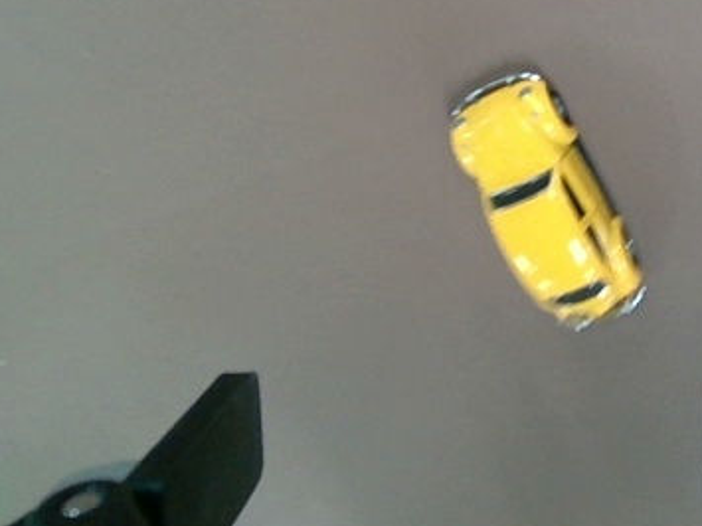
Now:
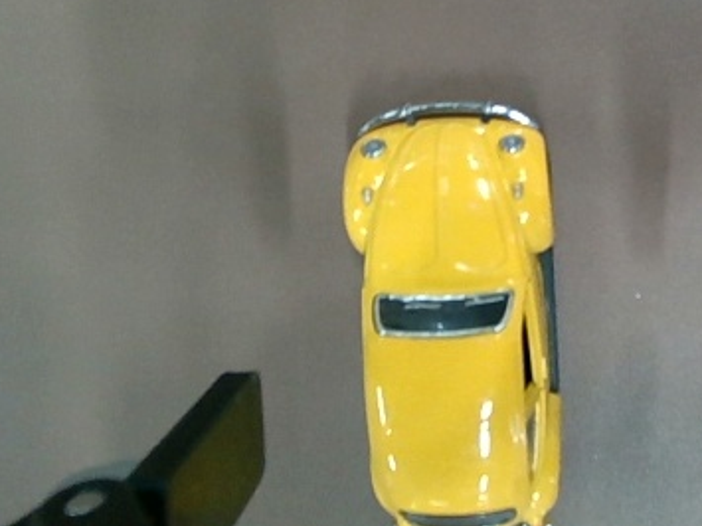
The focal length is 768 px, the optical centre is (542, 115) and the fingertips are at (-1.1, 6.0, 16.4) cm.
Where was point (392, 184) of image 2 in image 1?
[476, 136]
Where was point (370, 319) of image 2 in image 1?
[489, 208]
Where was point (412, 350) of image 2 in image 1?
[512, 216]
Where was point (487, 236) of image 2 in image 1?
[529, 145]
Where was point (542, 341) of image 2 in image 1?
[581, 190]
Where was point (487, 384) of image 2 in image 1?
[555, 221]
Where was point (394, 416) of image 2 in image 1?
[519, 251]
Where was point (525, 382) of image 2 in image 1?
[578, 214]
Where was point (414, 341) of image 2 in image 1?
[511, 210]
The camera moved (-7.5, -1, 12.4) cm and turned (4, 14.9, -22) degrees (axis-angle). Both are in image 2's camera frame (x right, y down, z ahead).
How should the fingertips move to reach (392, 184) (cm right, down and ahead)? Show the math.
Match in image 1: (476, 136)
Lens distortion: small
With the camera's turn undone = (476, 136) rotated by (-4, -14.9, 22) degrees = (256, 124)
Parallax in x = 256 - 392 = -136 px
Pixels from centre = 256 - 542 = -286 px
Depth = (focal length * move right - pixels from centre * move ahead) / parallax = (768 * (-7.5) - (-286) * 12.4) / (-136) = (-5760 - (-3546.4)) / (-136) = -2213.6 / (-136) = 16.3 cm
Right of the camera = (x - centre x) * depth / focal length = (392 - 542) * 16.3 / 768 = -3.2 cm
Down from the camera = (y - centre y) * depth / focal length = (184 - 115) * 16.3 / 768 = 1.5 cm
Offset = (right, down, depth) - fingertips = (-3.2, 1.5, 16.3) - (-1.1, 6.0, 16.4) = (-2.1, -4.5, -0.1) cm
Between the fingers? no
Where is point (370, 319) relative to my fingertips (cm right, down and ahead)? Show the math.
Match in image 1: (489, 208)
Lens distortion: small
With the camera's turn undone = (489, 208) rotated by (-4, -14.9, 22) degrees = (238, 201)
Parallax in x = 238 - 370 = -132 px
Pixels from centre = 238 - 542 = -304 px
Depth = (focal length * move right - pixels from centre * move ahead) / parallax = (768 * (-7.5) - (-304) * 12.4) / (-132) = (-5760 - (-3769.6)) / (-132) = -1990.4 / (-132) = 15.1 cm
Right of the camera = (x - centre x) * depth / focal length = (370 - 542) * 15.1 / 768 = -3.4 cm
Down from the camera = (y - centre y) * depth / focal length = (319 - 115) * 15.1 / 768 = 4.0 cm
Offset = (right, down, depth) - fingertips = (-3.4, 4.0, 15.1) - (-1.1, 6.0, 16.4) = (-2.3, -2.0, -1.3) cm
Between the fingers? no
